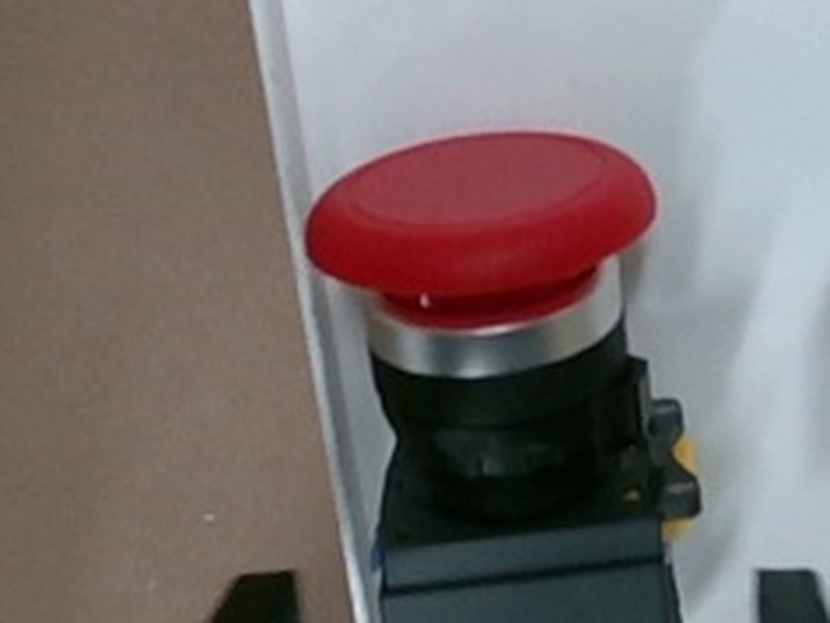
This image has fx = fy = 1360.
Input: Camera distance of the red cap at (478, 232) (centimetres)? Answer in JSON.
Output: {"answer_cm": 14.3}
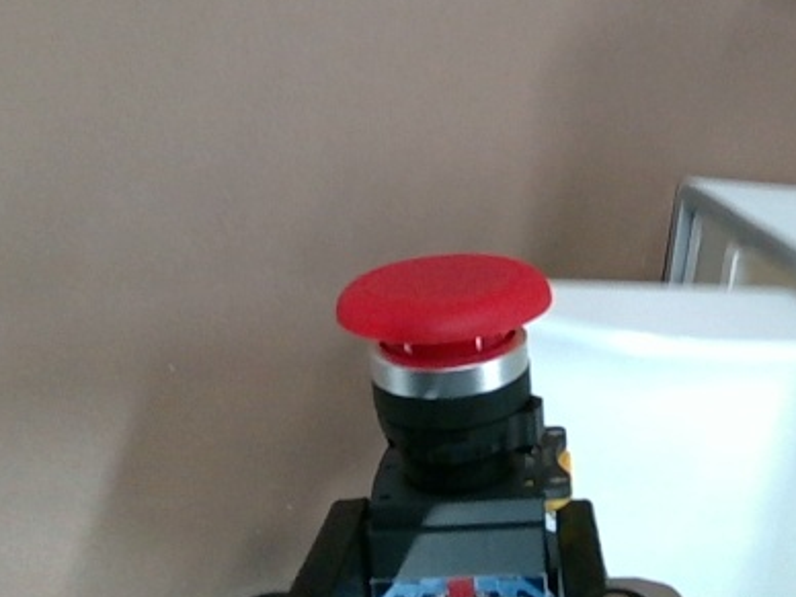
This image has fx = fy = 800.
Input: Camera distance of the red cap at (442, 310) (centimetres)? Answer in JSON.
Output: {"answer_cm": 13.8}
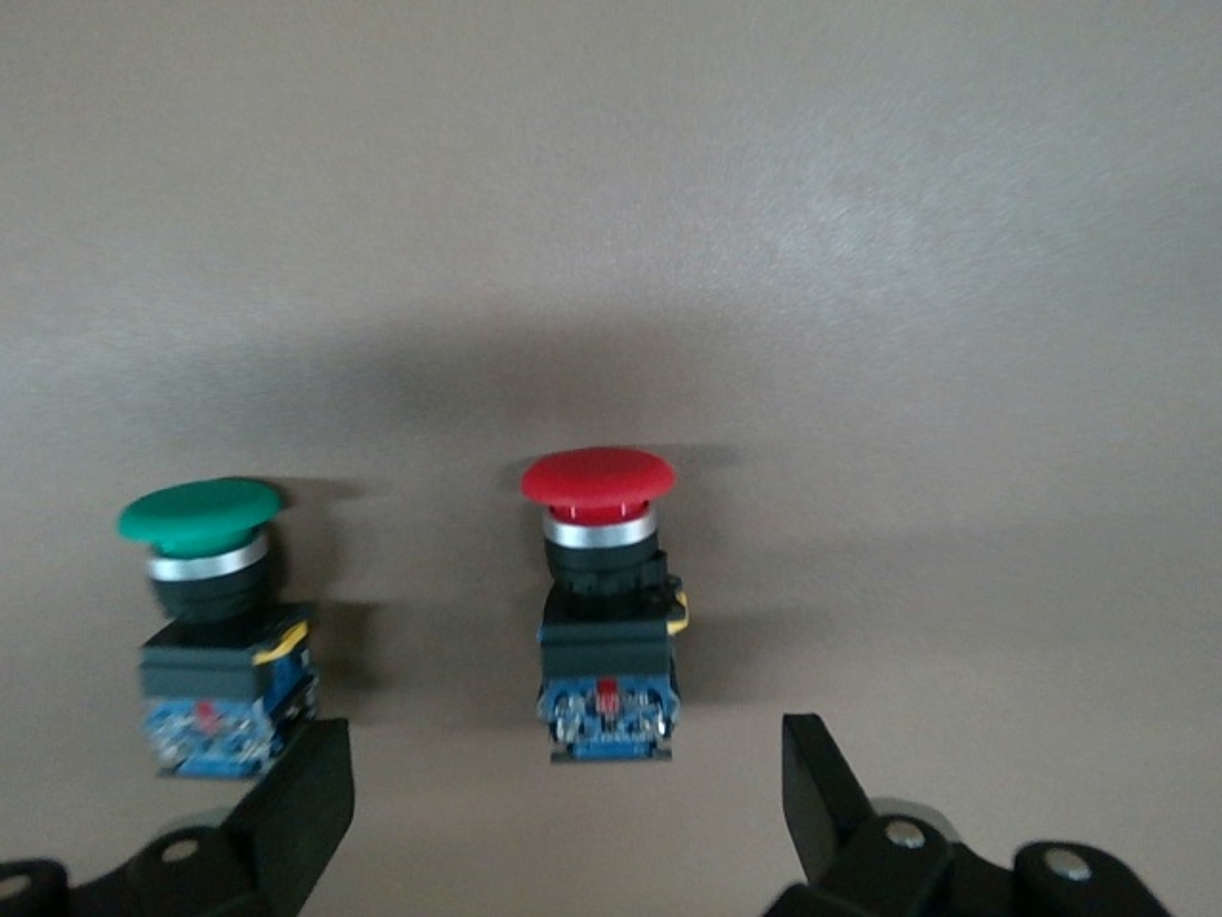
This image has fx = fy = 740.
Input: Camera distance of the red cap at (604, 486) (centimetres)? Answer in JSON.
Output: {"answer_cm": 18.1}
